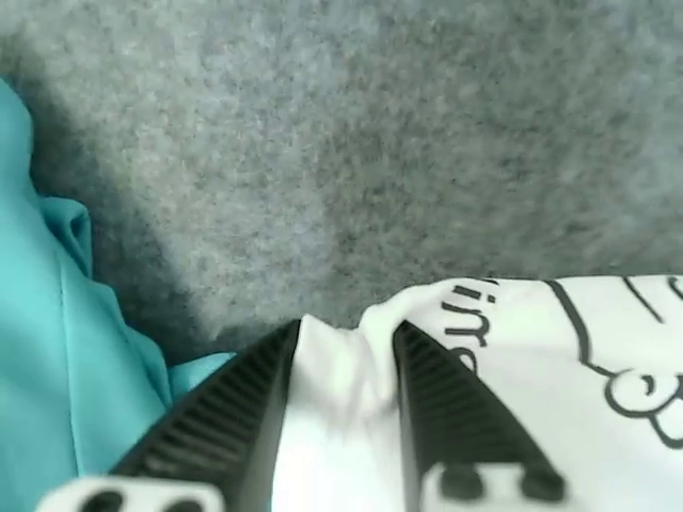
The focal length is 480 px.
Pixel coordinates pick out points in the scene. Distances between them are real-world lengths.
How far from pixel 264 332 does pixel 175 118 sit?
0.073 meters

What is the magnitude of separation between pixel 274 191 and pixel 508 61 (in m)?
0.079

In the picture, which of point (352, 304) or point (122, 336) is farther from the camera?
point (352, 304)

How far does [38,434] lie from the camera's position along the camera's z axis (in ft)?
0.386

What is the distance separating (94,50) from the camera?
5.47 inches

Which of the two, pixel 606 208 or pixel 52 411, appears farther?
pixel 606 208

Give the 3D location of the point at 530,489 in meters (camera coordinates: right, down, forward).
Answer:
(0.029, 0.036, 0.075)

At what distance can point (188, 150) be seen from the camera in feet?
0.479

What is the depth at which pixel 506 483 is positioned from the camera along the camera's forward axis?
76 mm

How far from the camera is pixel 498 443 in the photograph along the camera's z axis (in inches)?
3.40

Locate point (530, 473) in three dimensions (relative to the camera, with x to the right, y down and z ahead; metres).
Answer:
(0.031, 0.035, 0.078)

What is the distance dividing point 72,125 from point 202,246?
52 mm

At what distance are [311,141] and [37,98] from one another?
81 millimetres

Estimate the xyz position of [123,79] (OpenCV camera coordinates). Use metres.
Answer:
(-0.063, -0.052, 0.141)

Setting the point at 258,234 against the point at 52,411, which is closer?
the point at 52,411

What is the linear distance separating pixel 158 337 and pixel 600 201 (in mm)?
149

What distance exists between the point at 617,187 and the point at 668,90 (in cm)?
3.1

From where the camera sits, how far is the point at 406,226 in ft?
0.503

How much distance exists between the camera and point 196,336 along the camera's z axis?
0.161 m

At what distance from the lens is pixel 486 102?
0.144 metres

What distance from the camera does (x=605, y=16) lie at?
139mm
